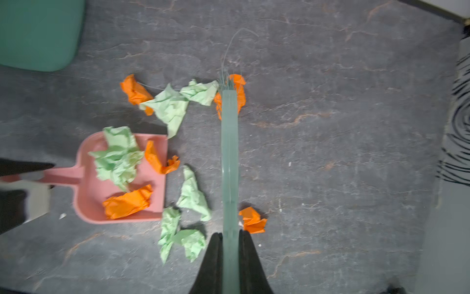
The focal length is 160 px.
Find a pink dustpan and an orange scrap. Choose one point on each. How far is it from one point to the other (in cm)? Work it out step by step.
Pink dustpan: pixel (92, 190), depth ≈ 28.2 cm
Orange scrap: pixel (123, 205), depth ≈ 28.2 cm
Difference across the image ≈ 5.9 cm
Depth difference = 28.2 − 28.2 = 0.0 cm
Distance = √(difference across the image² + depth difference²) = √(5.9² + 0.0²) = 5.9 cm
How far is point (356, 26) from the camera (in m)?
0.352
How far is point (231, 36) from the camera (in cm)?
32.9
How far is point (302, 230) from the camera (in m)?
0.338
